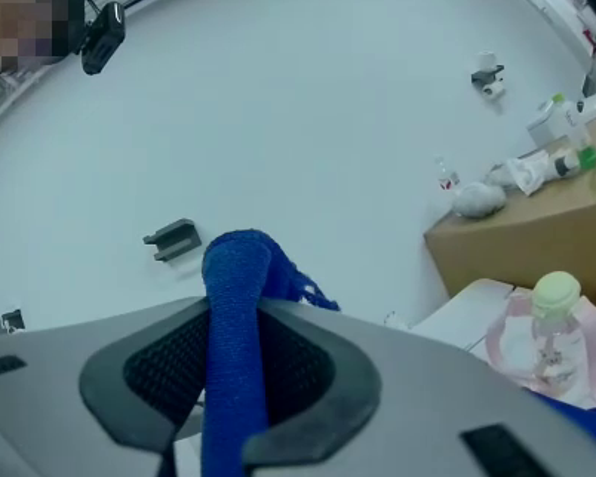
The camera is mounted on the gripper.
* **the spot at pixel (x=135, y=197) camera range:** 74.0 centimeters
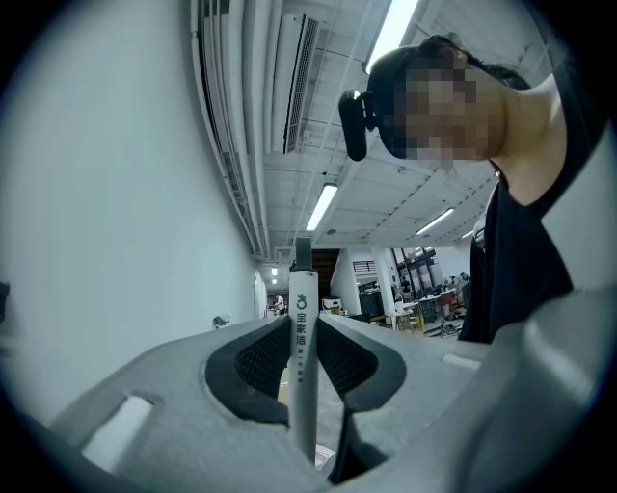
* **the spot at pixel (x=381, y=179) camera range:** 215.5 centimeters
